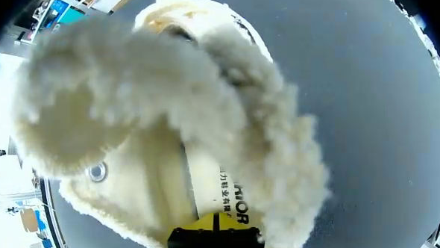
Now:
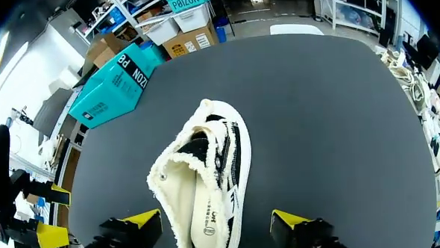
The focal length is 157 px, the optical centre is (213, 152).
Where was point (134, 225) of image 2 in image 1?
on the gripper
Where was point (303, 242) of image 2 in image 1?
on the gripper
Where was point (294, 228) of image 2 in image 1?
on the gripper
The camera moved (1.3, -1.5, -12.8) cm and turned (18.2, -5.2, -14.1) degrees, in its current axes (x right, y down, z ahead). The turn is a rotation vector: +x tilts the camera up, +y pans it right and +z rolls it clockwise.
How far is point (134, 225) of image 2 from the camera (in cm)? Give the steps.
Match in image 1: it moves with the camera, so can't triangulate
Depth ≈ 7.1 cm
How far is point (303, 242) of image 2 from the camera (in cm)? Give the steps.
Match in image 1: it moves with the camera, so can't triangulate
Depth ≈ 5.8 cm
